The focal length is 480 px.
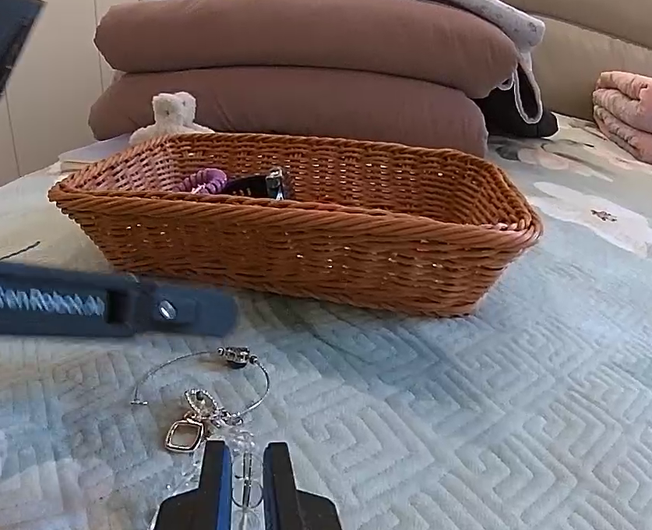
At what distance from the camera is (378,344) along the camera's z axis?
0.792ft

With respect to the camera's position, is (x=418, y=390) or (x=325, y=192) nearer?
(x=418, y=390)

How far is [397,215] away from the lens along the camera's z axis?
0.227 metres

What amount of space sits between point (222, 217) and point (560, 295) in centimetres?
23.0

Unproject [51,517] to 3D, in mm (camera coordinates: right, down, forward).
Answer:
(-96, 89, 133)

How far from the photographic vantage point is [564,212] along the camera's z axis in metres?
0.483

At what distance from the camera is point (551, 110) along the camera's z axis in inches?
58.79

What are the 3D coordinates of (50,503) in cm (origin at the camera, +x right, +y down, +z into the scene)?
(-9.9, 8.6, 13.8)

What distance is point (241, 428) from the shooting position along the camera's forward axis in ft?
0.598

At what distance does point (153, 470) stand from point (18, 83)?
1476 mm

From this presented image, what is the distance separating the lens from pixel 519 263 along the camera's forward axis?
346 millimetres

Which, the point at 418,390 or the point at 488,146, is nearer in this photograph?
the point at 418,390

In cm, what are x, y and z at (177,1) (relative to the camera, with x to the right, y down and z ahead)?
(-20.8, -41.6, 63.6)

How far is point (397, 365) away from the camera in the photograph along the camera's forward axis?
22.6 cm

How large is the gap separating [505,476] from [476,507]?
2.2 centimetres

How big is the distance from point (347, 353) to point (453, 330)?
6.6cm

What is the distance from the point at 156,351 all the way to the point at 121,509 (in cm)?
9.3

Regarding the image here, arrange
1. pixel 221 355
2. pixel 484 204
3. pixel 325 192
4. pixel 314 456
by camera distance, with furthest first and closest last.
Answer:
pixel 325 192 > pixel 484 204 > pixel 221 355 > pixel 314 456

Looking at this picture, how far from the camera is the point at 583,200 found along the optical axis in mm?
543

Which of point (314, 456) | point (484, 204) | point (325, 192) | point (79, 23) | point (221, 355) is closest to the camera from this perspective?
point (314, 456)

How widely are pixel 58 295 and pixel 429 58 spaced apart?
62.3 centimetres

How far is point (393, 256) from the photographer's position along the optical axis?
240mm
